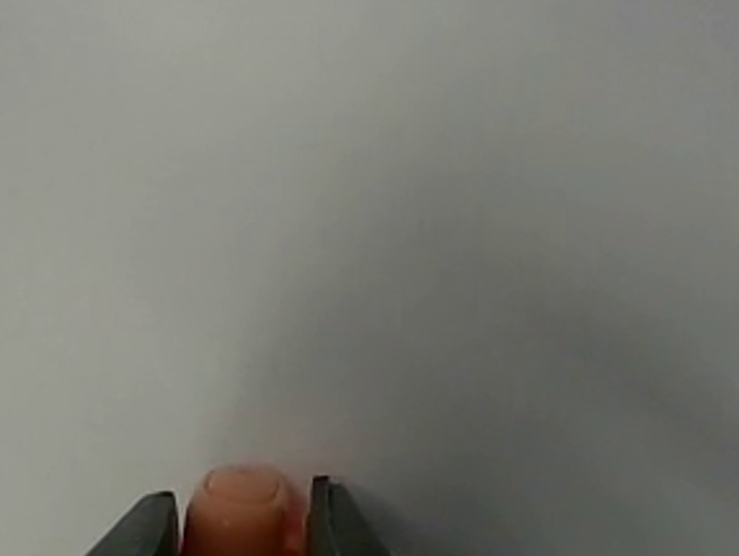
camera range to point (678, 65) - 12.8 centimetres.
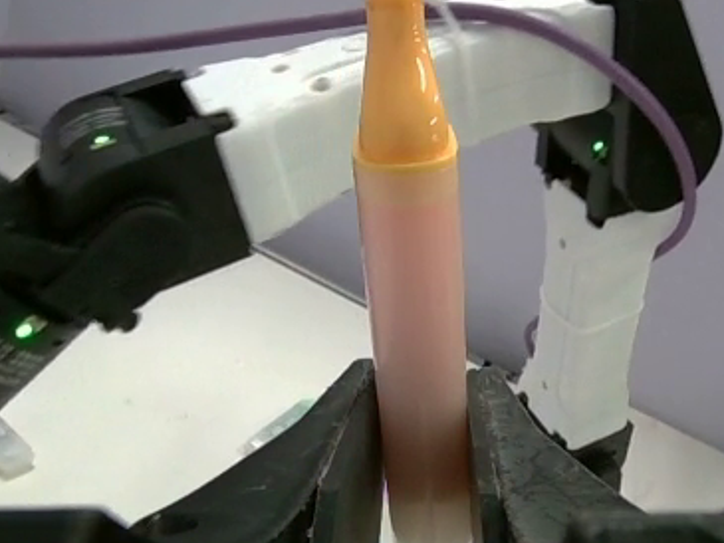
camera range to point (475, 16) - 32.6 centimetres.
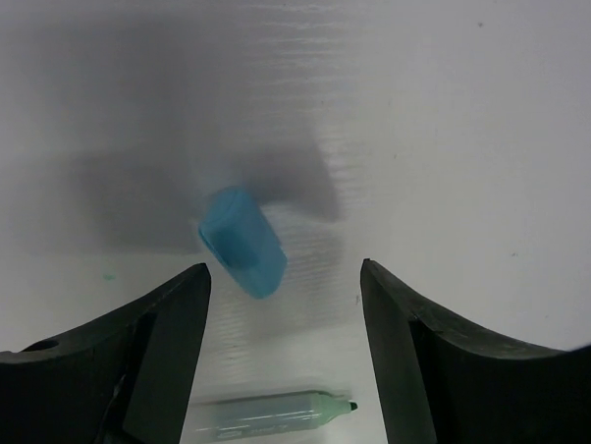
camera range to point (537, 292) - 23.4 centimetres.
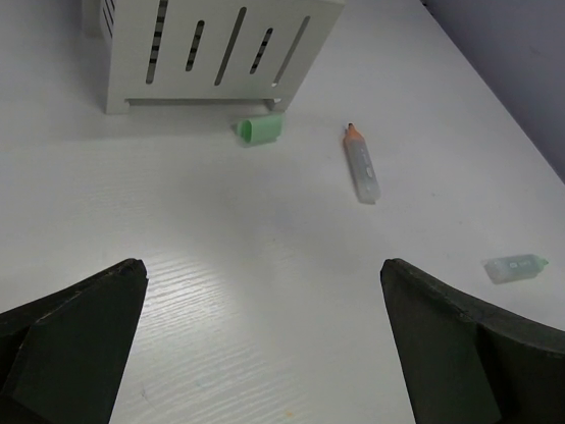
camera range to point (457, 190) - 49.5 centimetres.
